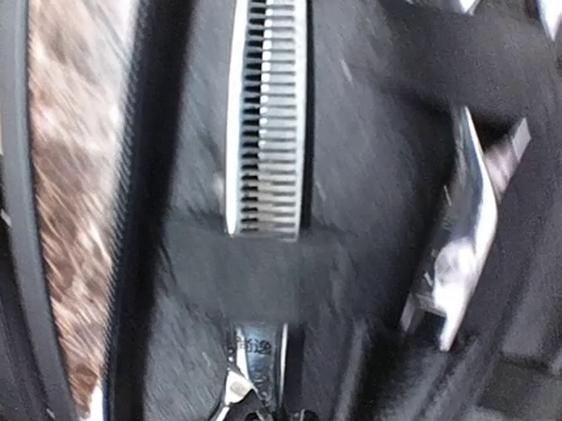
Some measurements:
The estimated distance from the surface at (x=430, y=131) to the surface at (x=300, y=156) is 1 inch.
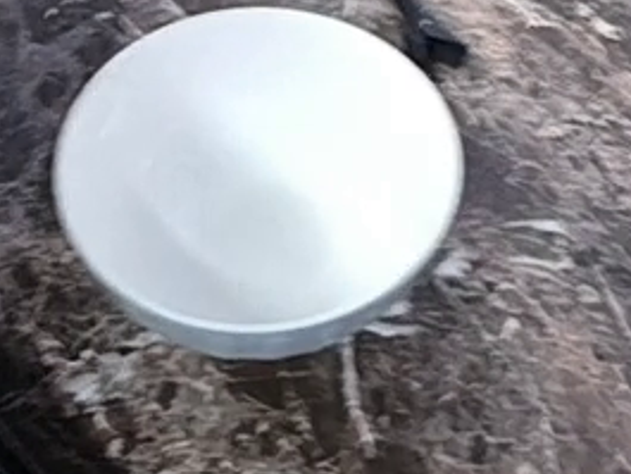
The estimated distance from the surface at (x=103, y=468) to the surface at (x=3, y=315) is 3 inches.
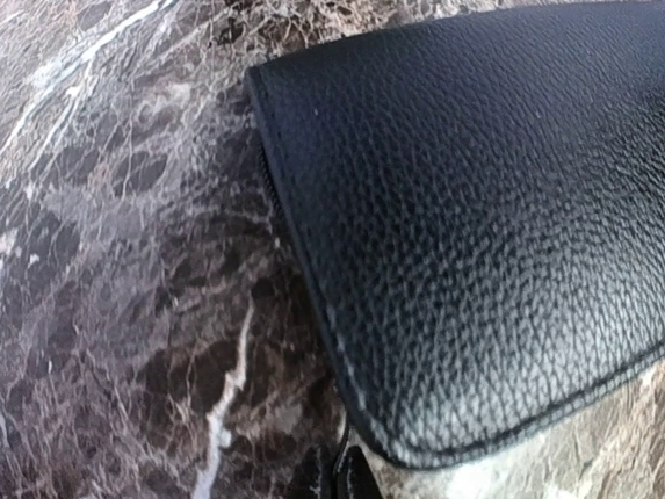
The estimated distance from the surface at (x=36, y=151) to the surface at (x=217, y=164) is 3 inches.
